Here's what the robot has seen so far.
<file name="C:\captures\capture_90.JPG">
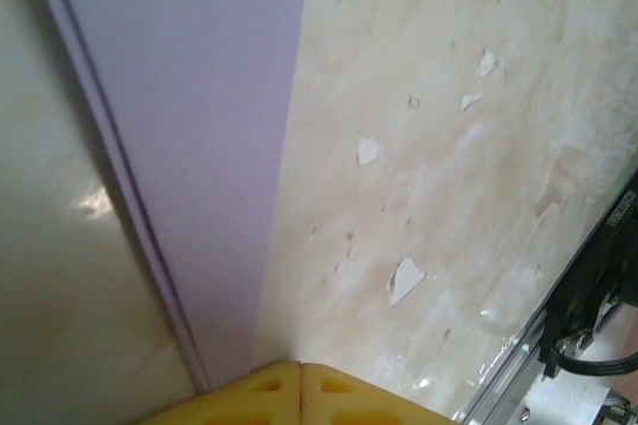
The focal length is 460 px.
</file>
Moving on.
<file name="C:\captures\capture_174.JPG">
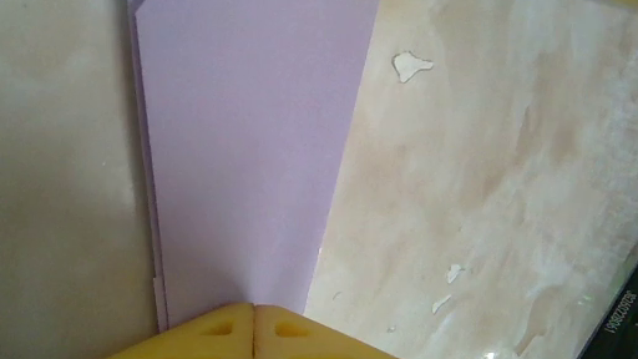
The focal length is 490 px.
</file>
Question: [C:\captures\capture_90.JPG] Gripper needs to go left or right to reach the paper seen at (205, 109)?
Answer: That's left.

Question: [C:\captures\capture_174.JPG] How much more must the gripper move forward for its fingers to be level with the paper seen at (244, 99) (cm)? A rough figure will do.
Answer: Estimated 1 cm.

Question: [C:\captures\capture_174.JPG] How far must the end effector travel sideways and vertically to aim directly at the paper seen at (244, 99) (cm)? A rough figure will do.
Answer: Slide 0 cm left and 4 cm up.

